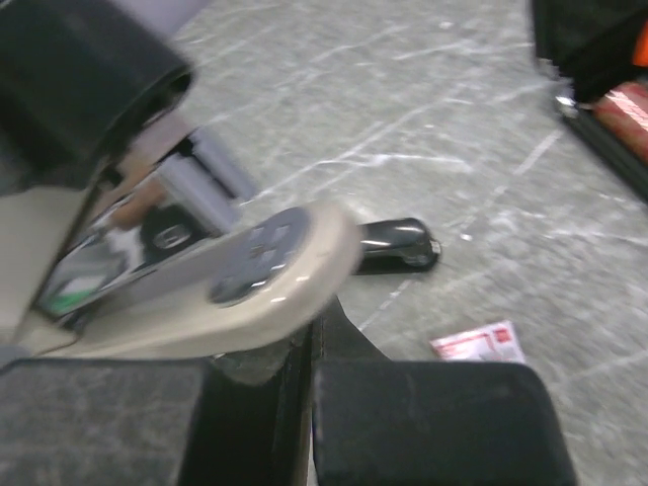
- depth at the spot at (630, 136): 318 millimeters
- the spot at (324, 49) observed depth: 490 millimeters
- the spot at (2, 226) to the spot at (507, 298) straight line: 343 millimeters
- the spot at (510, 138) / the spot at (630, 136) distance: 96 millimeters
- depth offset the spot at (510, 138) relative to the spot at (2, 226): 312 millimeters
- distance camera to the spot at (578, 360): 309 millimeters
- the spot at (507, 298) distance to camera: 338 millimeters
